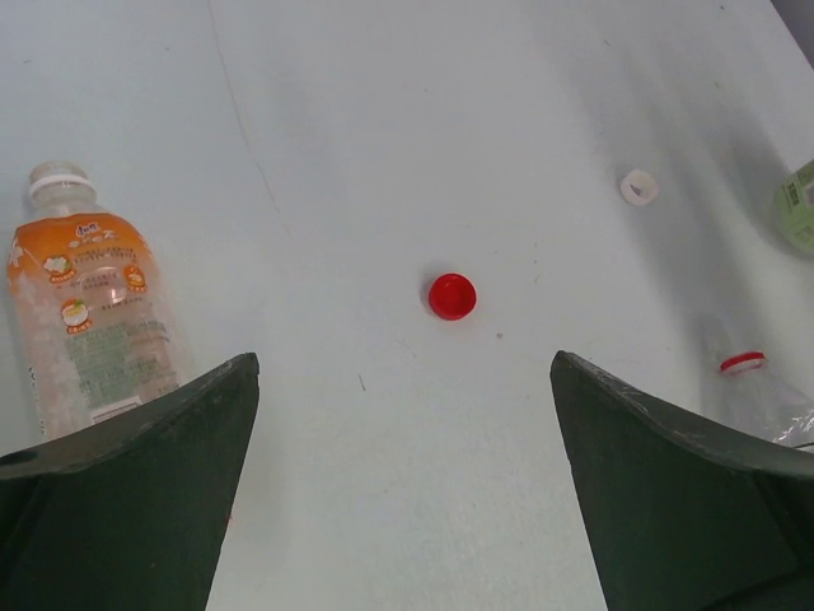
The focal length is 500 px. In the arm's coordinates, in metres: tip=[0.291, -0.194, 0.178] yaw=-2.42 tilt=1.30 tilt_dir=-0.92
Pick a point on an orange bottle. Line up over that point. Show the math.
Orange bottle: at (106, 353)
Spot straight below the gripper: (335, 445)
Offset right in the picture ≈ -0.115 m
Offset up in the picture ≈ 0.029 m
Picture right, in the arm's axes = (cos(yaw), sin(yaw)) = (cos(-2.42), sin(-2.42)) = (-0.751, -0.661)
Picture up, in the arm's axes = (-sin(yaw), cos(yaw)) = (0.661, -0.751)
Move = offset right · picture right + offset up · picture up = -0.115 · (-0.751, -0.661) + 0.029 · (0.661, -0.751) = (0.106, 0.054) m
New position = tip + move = (0.291, -0.194) + (0.106, 0.054) = (0.397, -0.140) m
Length of the move = √(0.106² + 0.054²) = 0.119 m
Lined up before the move (within 0.02 m)? 0.119 ≥ 0.02, so no
